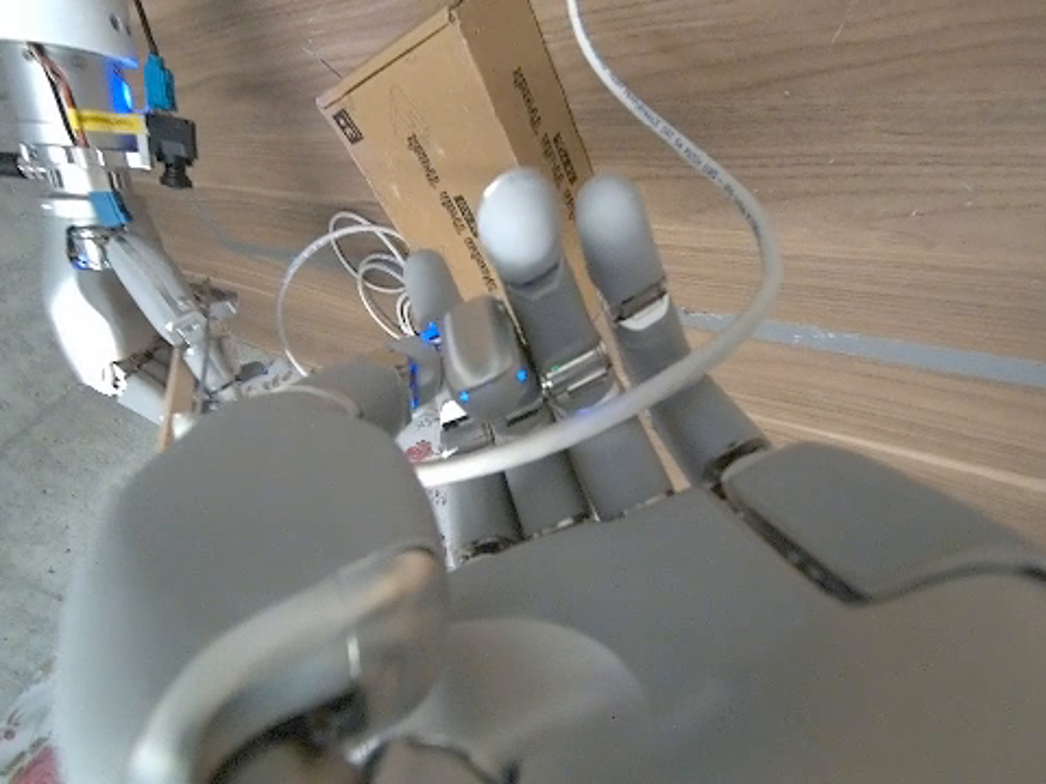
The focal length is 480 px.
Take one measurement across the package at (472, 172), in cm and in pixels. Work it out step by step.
True size ≈ 15.0 cm
Endpoints: (395, 222), (569, 111)
Size in the image = sqrt((569 - 395)^2 + (222 - 111)^2) = 206 px
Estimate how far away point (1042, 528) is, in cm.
37.3
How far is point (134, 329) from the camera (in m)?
0.31
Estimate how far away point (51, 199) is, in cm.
28.3
